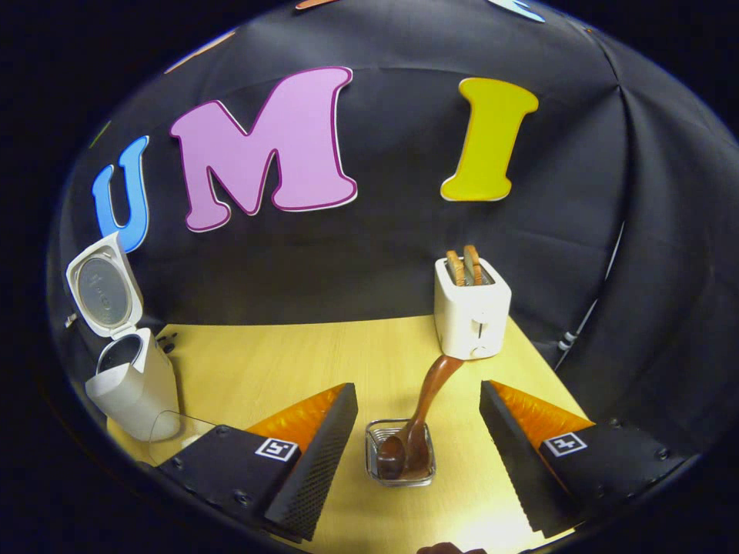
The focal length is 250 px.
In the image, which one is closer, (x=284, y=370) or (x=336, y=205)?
(x=336, y=205)

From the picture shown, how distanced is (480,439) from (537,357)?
24.2 centimetres

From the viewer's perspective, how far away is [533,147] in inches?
13.94

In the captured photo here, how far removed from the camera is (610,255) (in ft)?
1.260

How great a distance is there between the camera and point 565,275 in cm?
46.2

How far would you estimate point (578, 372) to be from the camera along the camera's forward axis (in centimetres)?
45.5

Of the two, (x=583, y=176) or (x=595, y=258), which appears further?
(x=595, y=258)

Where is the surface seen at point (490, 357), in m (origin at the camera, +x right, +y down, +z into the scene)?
(0.239, 0.185, 0.432)

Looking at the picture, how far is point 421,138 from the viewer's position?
35.5 centimetres

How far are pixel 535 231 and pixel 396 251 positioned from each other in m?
0.319

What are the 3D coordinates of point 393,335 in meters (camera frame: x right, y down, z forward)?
(0.053, 0.152, 0.548)

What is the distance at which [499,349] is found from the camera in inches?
16.72

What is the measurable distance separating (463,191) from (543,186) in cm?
18.9

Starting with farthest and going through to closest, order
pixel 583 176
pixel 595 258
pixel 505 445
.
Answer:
1. pixel 595 258
2. pixel 583 176
3. pixel 505 445

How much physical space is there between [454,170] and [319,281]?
0.373m

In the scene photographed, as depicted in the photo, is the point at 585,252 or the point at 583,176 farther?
the point at 585,252

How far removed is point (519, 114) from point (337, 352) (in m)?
0.674

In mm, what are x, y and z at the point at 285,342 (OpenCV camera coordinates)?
(-208, 175, 563)

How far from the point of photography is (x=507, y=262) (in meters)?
0.516

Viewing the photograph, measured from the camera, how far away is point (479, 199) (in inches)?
17.46

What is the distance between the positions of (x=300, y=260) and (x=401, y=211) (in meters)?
0.228

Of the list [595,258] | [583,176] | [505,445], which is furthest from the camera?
[595,258]

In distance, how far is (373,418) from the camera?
34.5 cm
